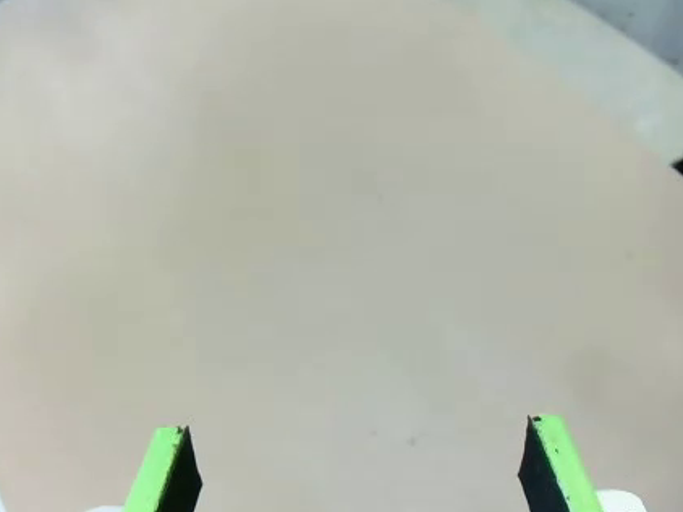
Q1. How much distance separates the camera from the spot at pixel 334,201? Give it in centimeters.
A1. 47.1 cm

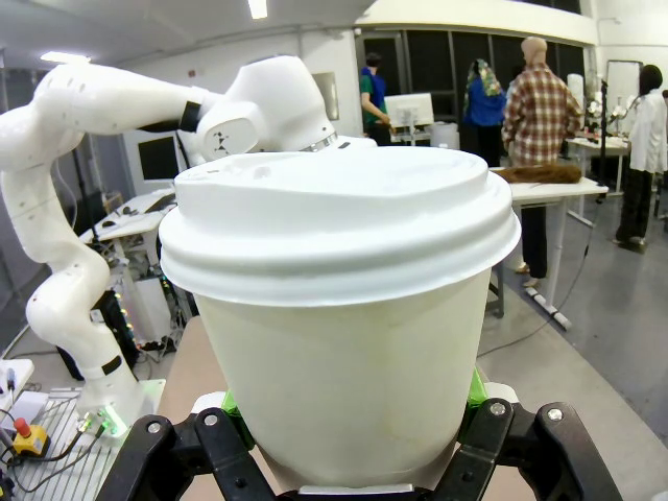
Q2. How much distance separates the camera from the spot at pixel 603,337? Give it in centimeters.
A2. 183.8 cm

